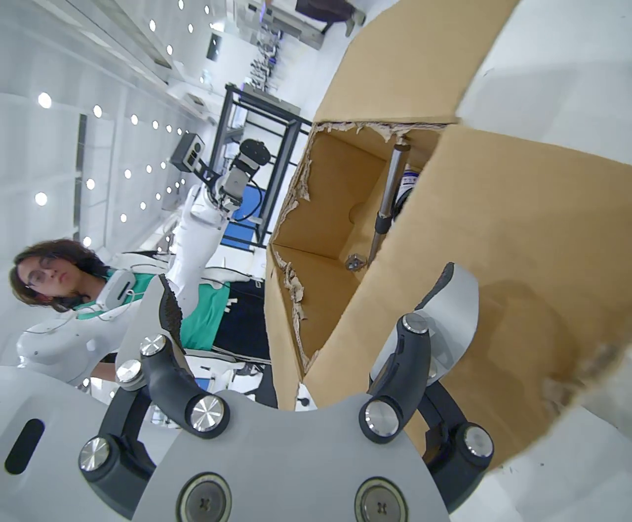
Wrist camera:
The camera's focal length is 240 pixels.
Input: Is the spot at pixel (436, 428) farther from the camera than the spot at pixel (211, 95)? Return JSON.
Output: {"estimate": false}
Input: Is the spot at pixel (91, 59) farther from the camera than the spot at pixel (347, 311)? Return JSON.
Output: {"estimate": true}
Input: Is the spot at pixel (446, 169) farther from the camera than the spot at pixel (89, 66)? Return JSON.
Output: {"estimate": false}
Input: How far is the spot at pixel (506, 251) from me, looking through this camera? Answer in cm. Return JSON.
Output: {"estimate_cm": 10}
